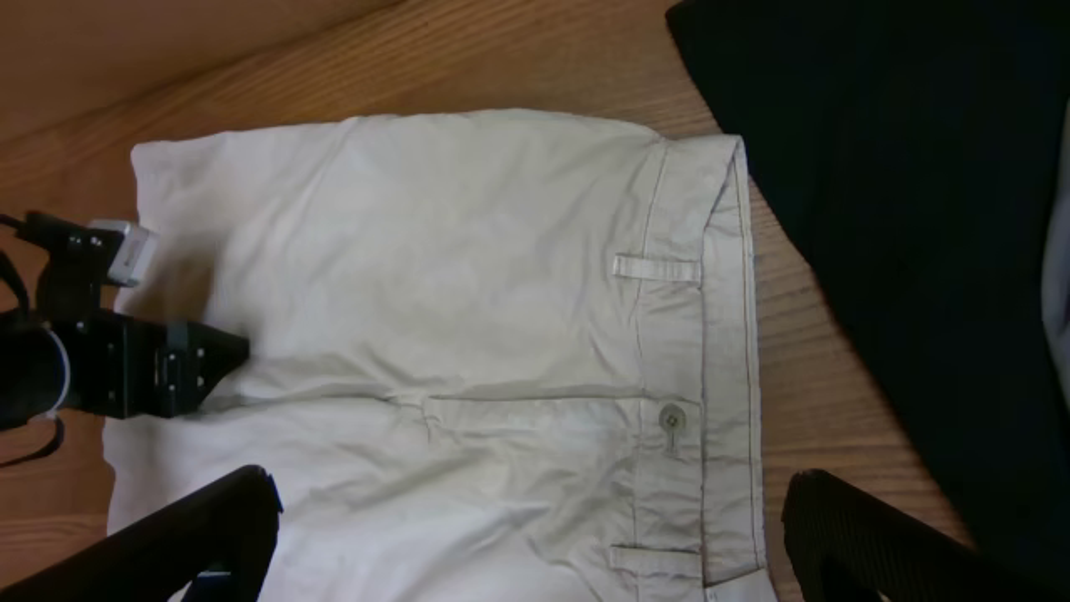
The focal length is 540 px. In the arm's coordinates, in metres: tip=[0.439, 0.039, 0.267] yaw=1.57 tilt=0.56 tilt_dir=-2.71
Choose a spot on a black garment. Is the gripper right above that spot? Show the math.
Black garment: pixel (890, 99)
Spot straight below the gripper: (639, 381)
Error right in the image ~ 0.149 m
Error up in the image ~ 0.169 m
Image right, in the arm's axes = (cos(yaw), sin(yaw)) = (cos(1.57), sin(1.57)) = (0.001, 1.000)
Image up, in the arm's axes = (-sin(yaw), cos(yaw)) = (-1.000, 0.001)
Move = error right * image right + error up * image up = 0.149 * (0.001, 1.000) + 0.169 * (-1.000, 0.001) = (-0.169, 0.149) m
New position = tip + move = (0.439, 0.039) + (-0.169, 0.149) = (0.270, 0.188) m
Distance to move = sqrt((-0.169)**2 + 0.149**2) = 0.225 m
Lined up (within 0.02 m)? 0.225 >= 0.02, so no
